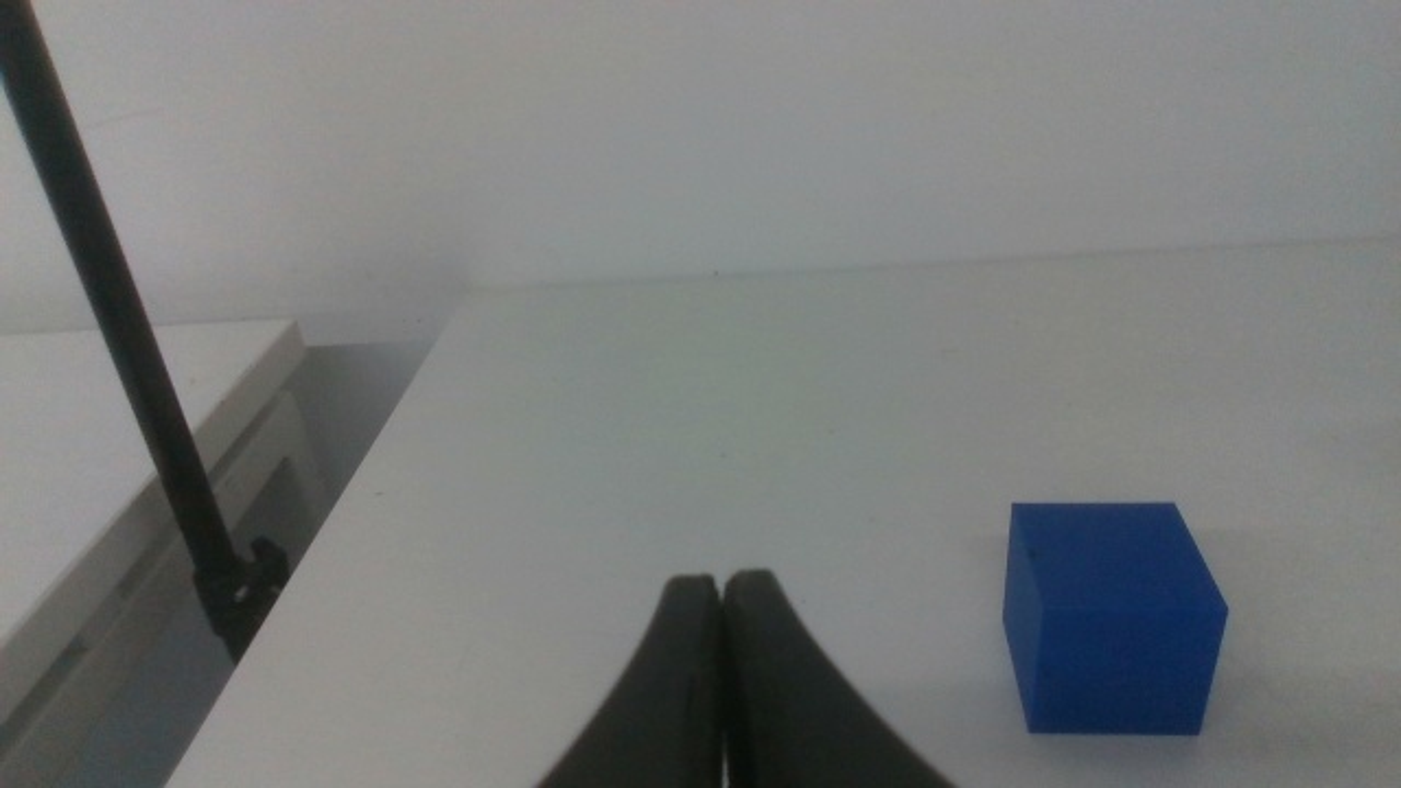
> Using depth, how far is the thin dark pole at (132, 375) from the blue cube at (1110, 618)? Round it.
15 inches
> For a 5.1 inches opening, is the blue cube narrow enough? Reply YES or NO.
YES
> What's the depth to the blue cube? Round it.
11 inches
